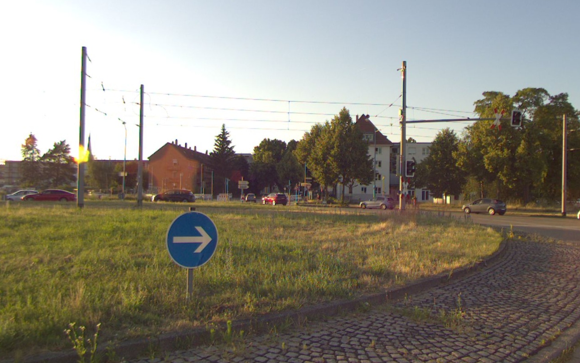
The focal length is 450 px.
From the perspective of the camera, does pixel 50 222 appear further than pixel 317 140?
No

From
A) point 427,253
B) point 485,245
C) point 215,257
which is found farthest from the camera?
point 485,245

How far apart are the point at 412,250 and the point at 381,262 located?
2.05 metres

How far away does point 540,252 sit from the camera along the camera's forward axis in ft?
33.6

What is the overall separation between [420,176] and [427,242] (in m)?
43.5

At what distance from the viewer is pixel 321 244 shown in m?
9.31

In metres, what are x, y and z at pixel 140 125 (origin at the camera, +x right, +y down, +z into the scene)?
(-11.06, -3.98, 33.30)

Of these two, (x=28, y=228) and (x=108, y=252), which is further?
(x=28, y=228)

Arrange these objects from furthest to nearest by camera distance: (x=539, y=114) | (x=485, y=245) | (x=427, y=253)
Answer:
1. (x=539, y=114)
2. (x=485, y=245)
3. (x=427, y=253)

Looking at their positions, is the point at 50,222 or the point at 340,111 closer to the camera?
the point at 50,222

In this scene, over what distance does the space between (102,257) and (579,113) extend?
214 feet

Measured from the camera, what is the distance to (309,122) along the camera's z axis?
69920mm

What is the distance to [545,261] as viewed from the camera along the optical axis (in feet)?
29.6

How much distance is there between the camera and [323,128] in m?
58.4

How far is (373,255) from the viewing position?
26.5ft

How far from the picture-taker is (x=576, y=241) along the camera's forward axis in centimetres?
1371

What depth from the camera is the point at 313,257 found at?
772 centimetres

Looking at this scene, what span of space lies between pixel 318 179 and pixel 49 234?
52.6 m

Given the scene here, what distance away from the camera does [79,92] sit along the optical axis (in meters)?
24.4

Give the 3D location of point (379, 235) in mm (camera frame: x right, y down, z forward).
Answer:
(2383, 1373, 11794)

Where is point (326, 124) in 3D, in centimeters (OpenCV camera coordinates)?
(475, -718, 5802)

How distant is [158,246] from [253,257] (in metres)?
2.85

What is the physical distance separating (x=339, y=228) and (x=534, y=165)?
138 ft
